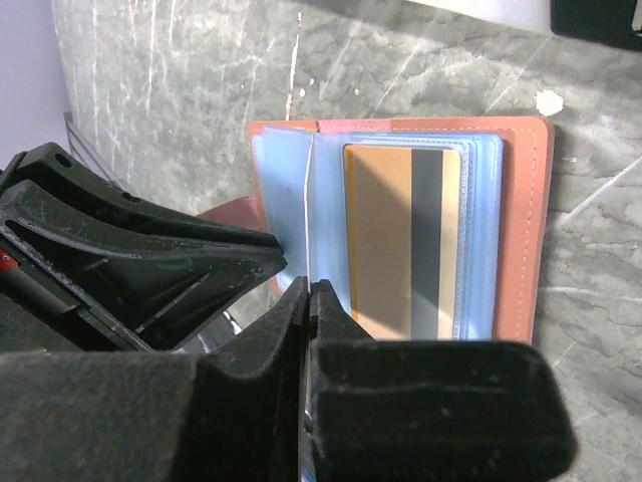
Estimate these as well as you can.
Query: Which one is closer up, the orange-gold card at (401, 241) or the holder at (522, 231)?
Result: The holder sits closer.
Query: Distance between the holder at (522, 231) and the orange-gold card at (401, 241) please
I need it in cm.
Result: Estimated: 4.5 centimetres.
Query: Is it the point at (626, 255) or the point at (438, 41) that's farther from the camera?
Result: That would be the point at (438, 41).
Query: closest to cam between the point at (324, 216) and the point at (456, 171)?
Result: Should be the point at (456, 171).
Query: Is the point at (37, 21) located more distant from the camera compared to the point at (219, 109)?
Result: yes
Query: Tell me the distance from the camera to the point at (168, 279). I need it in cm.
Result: 18.9 centimetres.
